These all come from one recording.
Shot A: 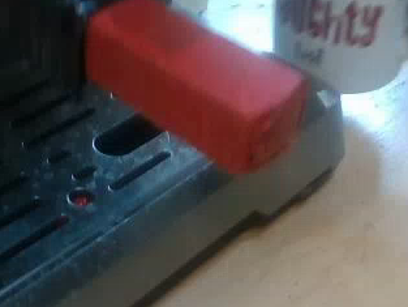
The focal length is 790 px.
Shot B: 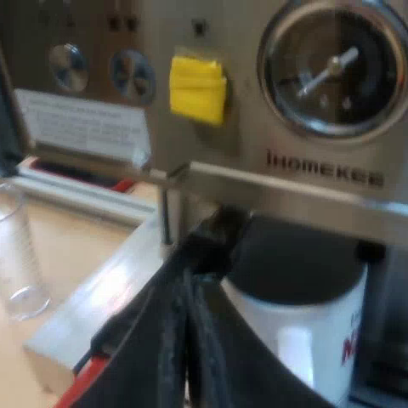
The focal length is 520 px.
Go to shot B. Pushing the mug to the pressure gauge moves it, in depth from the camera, closer
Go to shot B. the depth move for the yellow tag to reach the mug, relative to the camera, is farther
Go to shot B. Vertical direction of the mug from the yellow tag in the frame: down
